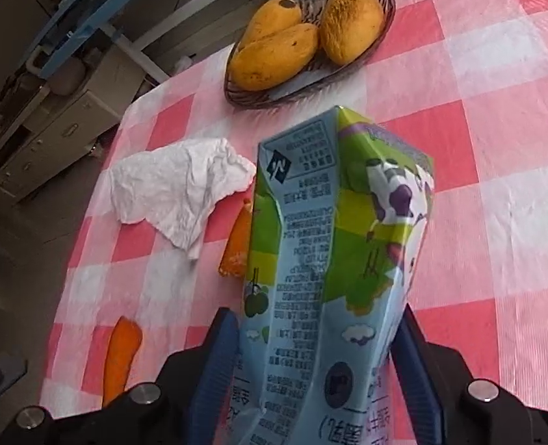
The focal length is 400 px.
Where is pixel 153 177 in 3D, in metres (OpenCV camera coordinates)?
(-0.091, -0.034, 0.291)

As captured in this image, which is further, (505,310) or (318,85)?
(318,85)

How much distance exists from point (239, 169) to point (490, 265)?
0.521 feet

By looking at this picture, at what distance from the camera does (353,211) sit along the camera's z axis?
0.321ft

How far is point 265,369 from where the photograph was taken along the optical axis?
104 mm

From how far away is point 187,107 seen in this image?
0.356 meters

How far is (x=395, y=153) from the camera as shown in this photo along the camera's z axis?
97 millimetres

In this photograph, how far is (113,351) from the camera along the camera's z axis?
0.798 ft

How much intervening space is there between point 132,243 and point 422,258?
227mm

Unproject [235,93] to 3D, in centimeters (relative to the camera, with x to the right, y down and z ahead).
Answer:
(-3.1, -9.9, 29.7)

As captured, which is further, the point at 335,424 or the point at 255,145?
the point at 255,145

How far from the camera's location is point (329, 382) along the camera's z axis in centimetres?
8.6

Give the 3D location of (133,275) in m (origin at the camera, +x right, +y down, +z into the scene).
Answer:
(-0.106, 0.040, 0.286)

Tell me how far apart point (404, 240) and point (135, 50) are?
5.035 feet

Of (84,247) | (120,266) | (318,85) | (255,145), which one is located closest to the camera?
(318,85)

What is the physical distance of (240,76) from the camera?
0.892ft

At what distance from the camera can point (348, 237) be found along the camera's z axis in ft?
0.319

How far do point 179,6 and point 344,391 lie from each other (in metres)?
1.533

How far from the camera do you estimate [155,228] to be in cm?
29.7

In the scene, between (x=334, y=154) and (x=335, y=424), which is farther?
(x=334, y=154)

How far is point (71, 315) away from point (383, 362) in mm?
314

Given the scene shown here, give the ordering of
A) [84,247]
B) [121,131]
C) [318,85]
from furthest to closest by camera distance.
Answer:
[121,131] > [84,247] > [318,85]

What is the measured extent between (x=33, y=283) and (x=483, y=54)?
193.0 centimetres
